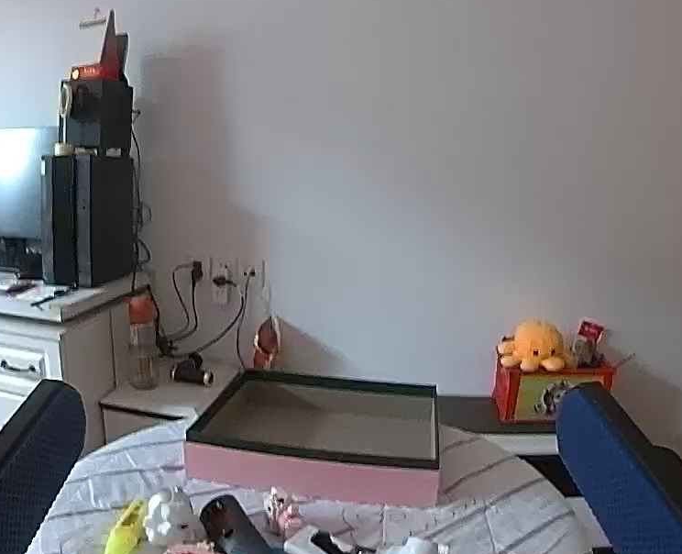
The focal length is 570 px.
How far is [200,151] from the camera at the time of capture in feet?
5.501

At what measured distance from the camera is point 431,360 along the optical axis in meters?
1.703

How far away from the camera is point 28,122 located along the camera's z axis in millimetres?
1724

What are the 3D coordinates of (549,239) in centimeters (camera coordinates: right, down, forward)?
(62.6, -10.3, 161.8)

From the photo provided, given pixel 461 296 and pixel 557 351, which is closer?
pixel 557 351

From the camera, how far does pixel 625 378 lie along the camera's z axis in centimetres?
165.5

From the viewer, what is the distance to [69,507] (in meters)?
0.497

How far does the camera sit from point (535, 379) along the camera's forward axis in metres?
1.466

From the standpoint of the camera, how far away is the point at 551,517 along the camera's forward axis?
20.86 inches

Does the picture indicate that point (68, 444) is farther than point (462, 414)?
No

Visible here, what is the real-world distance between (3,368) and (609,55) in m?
1.955

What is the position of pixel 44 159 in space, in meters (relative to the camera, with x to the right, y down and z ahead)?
(-0.810, -0.310, 1.373)

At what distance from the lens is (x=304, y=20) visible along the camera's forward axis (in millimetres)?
1593

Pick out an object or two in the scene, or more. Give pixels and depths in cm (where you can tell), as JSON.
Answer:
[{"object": "black case", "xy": [242, 548], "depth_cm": 45.0}, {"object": "open pink box", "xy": [320, 442]}, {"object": "yellow plush", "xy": [540, 355], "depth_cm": 146.4}]

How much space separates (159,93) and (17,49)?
64.3cm

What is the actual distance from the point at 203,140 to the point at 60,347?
2.554 feet

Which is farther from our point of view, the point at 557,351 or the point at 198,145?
the point at 198,145

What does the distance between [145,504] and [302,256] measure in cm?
121.6
